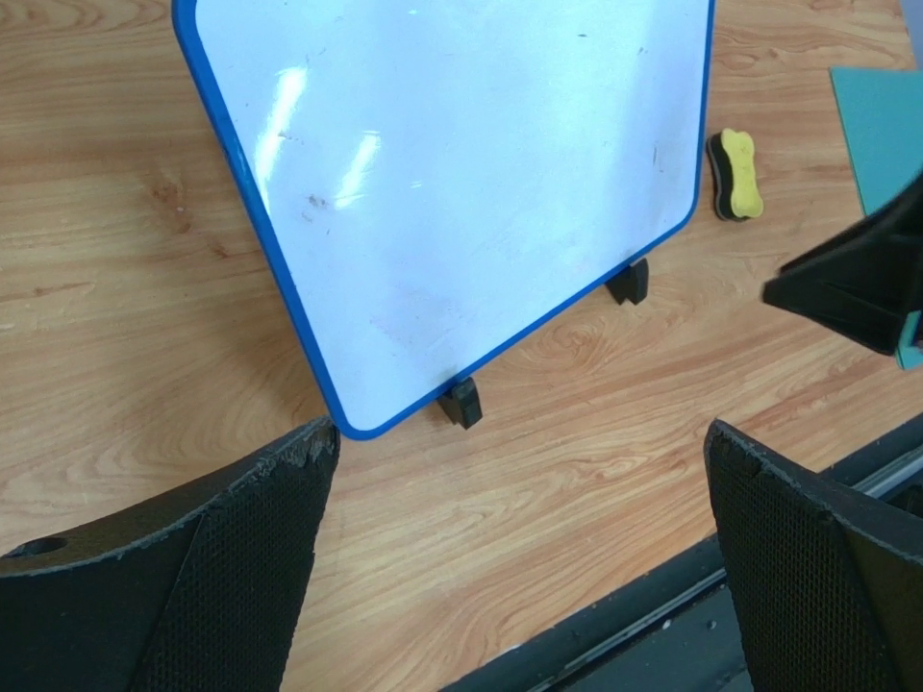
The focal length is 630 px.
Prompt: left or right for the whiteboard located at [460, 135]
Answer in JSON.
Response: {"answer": "left"}

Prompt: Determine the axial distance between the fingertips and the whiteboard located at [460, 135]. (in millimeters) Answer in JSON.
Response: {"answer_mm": 156}

